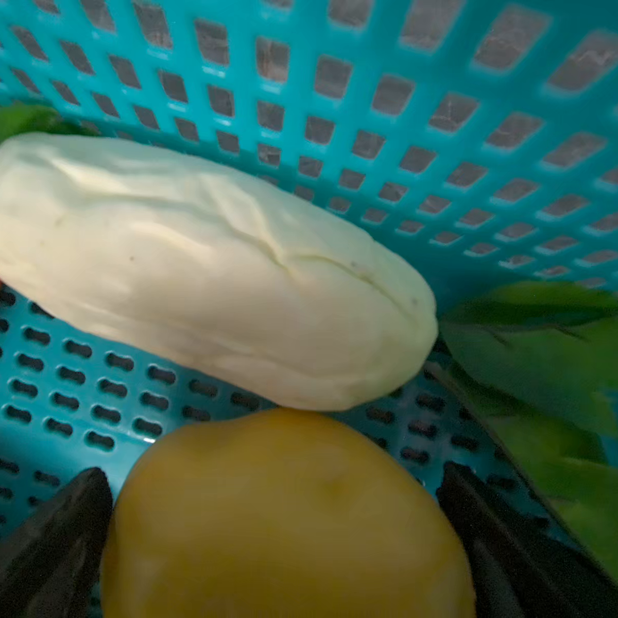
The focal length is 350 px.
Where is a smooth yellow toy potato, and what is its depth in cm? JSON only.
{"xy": [271, 518], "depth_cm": 7.2}
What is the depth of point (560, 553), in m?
0.066
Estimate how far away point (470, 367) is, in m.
0.097
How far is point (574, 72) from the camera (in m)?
0.049
